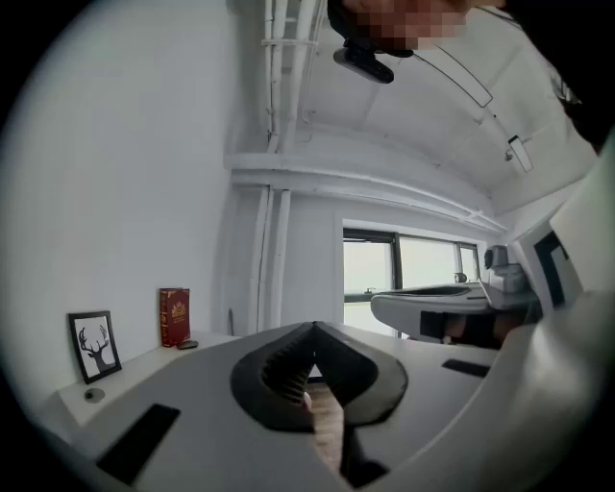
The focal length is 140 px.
Question: What's the distance to the surface at (247, 118) from the camera position?
Answer: 1.18 metres

Question: What's the camera depth reading for the surface at (277, 314)?
Answer: 1.10 metres

Question: Give me the depth of the surface at (325, 249).
Answer: 1.33 metres

Question: Find the real distance, not the image one, between the surface at (365, 294) and the surface at (351, 200).
Answer: 1.00 metres

Question: the camera and the surface at (371, 258) less than 2 metres apart? Return a boolean.
Answer: true

